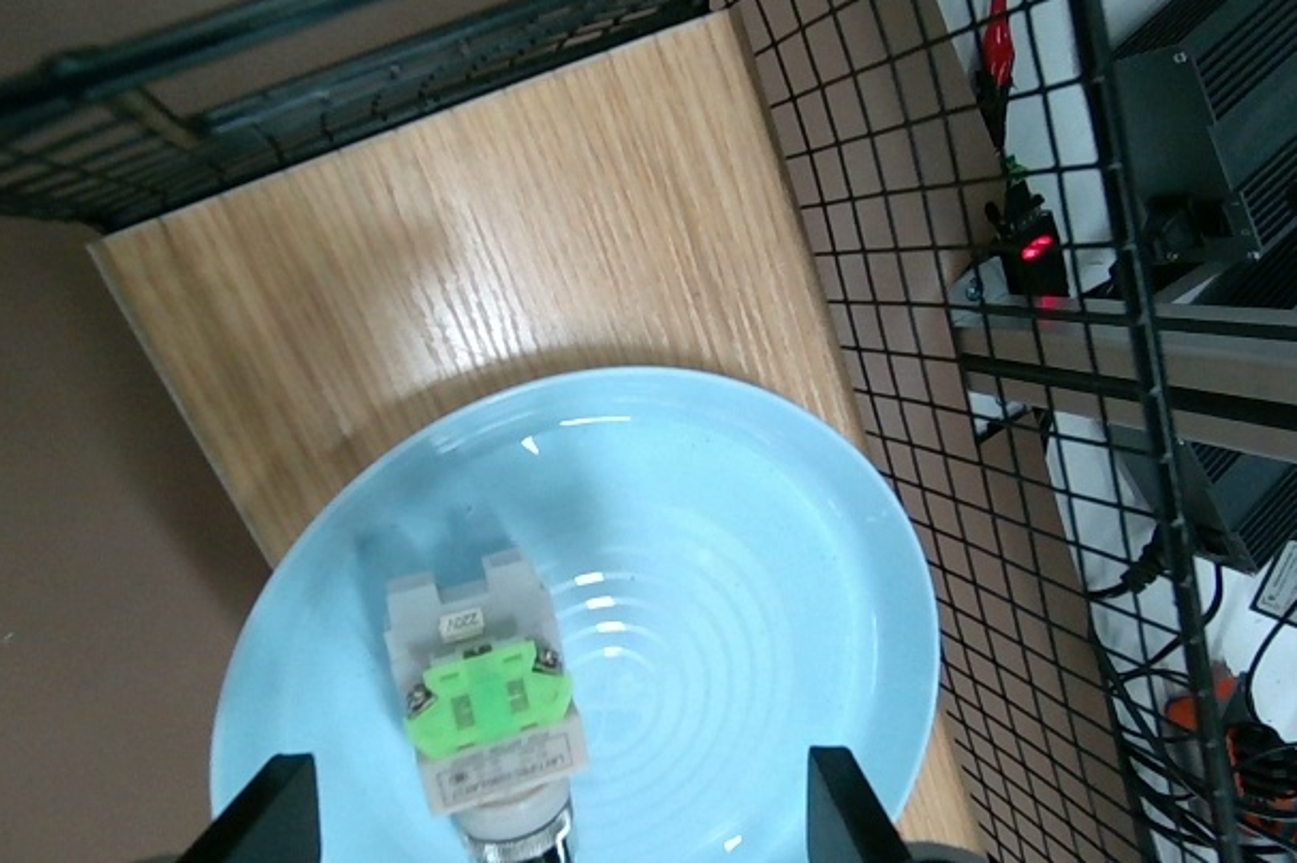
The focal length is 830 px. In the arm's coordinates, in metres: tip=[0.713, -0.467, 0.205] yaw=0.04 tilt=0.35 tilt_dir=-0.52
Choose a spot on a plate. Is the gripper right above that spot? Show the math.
Plate: pixel (729, 562)
Going straight down, the gripper lands at: (547, 718)
Offset right in the picture ≈ 0.058 m
Offset up in the picture ≈ 0.016 m
Picture right, in the arm's axes = (cos(yaw), sin(yaw)) = (cos(0.04), sin(0.04)) = (0.999, 0.040)
Picture up, in the arm's axes = (-sin(yaw), cos(yaw)) = (-0.040, 0.999)
Move = offset right · picture right + offset up · picture up = 0.058 · (0.999, 0.040) + 0.016 · (-0.040, 0.999) = (0.057, 0.018) m
Goal = tip + move = (0.713, -0.467) + (0.057, 0.018) = (0.770, -0.449) m
Length of the move = √(0.057² + 0.018²) = 0.060 m
Lined up (within 0.02 m)? 0.060 ≥ 0.02, so no
